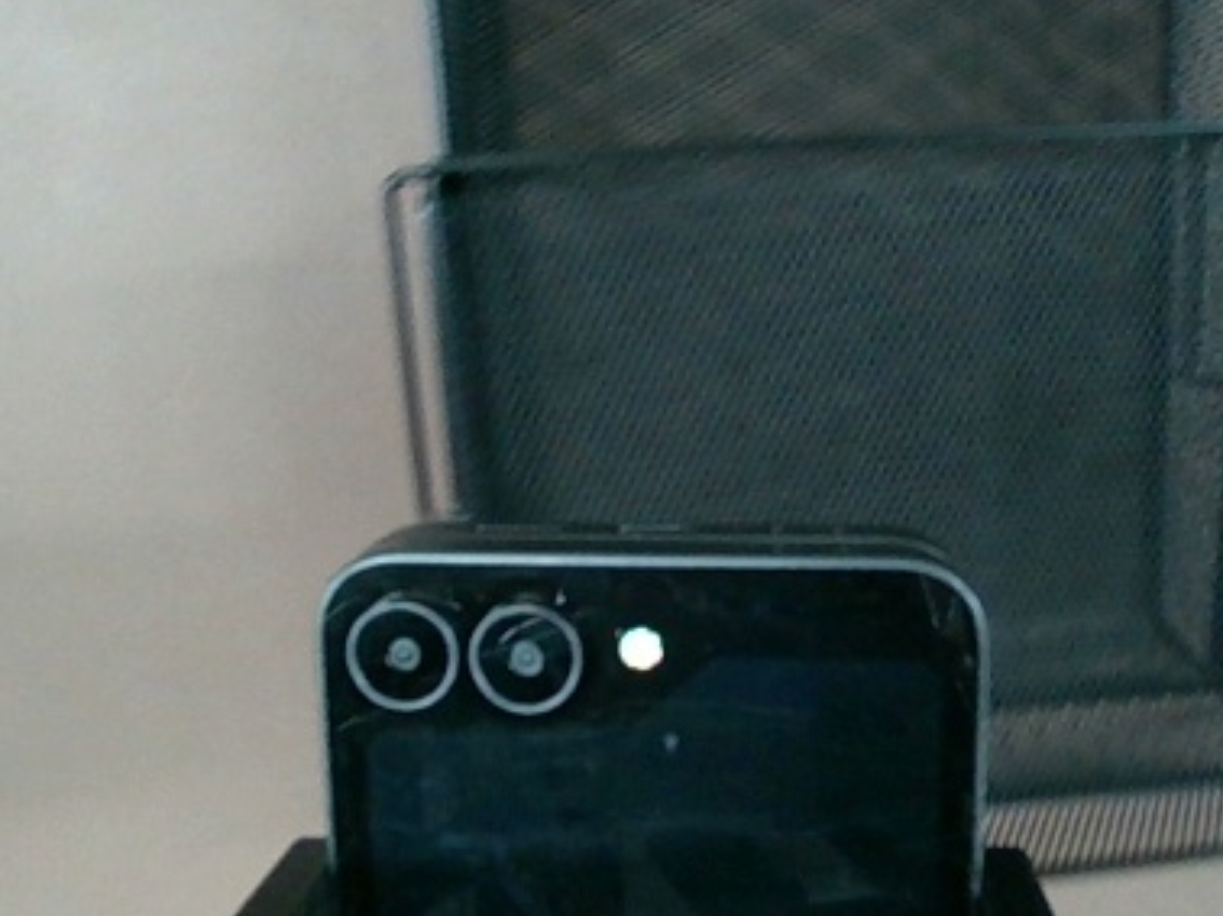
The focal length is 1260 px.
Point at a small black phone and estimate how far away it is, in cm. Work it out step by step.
Pixel: (655, 775)
Edge pixels: (338, 867), (978, 867)
Size in pixels = 978 − 338 = 640 px
Physical size ≈ 7.4 cm
Depth = focal length × physical size / size in pixels = 1260 × 7.4 / 640 = 14.6 cm
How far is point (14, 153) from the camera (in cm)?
41.4
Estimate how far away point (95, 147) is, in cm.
41.6
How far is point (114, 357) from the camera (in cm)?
43.3
